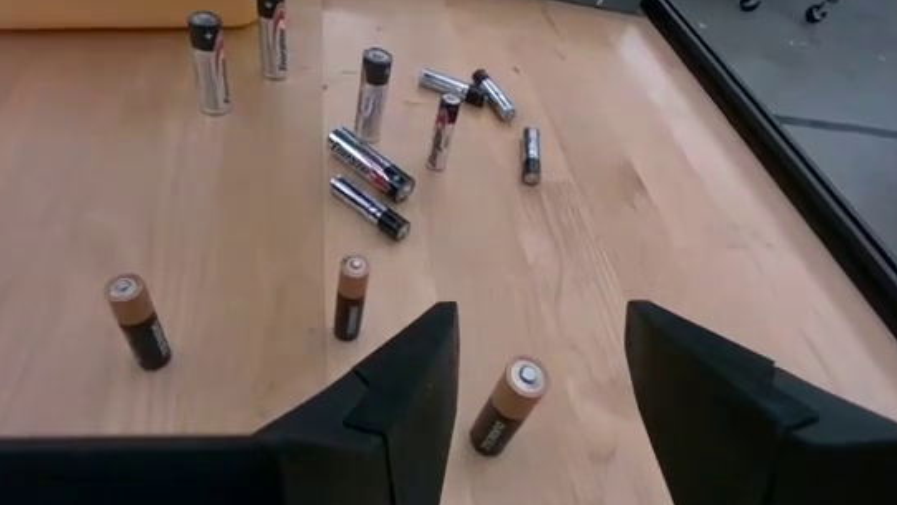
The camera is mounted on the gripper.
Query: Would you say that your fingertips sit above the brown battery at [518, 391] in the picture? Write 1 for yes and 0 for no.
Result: 1.
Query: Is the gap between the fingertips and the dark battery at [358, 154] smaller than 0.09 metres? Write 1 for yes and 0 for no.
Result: 0
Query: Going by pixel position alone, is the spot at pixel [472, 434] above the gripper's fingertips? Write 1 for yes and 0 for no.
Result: 0.
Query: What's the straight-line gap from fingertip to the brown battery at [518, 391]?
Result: 5.9 centimetres.
